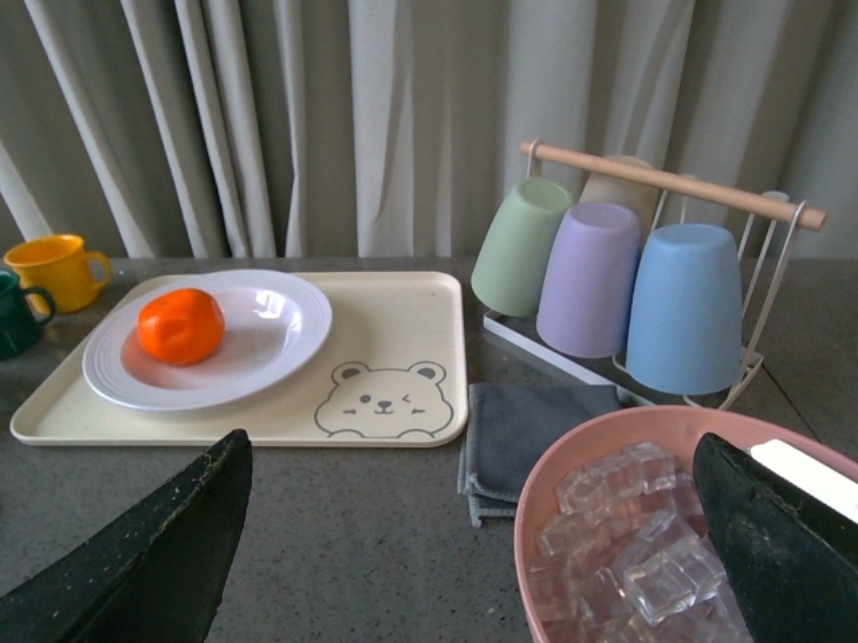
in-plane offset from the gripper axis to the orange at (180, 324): 22.9 centimetres to the left, 16.3 centimetres down
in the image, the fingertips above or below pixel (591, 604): above
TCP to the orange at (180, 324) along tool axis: 33.1 centimetres
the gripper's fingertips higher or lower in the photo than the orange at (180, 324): lower
